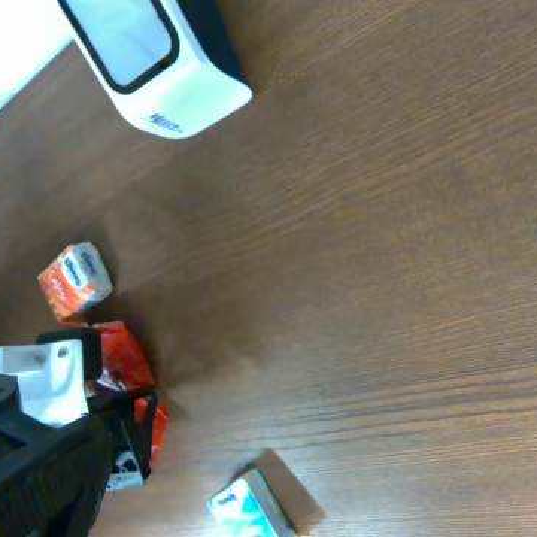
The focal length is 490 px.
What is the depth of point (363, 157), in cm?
34.0
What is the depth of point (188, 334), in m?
0.443
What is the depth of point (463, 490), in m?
0.345
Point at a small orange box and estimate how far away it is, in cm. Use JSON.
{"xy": [72, 281], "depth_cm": 46.3}
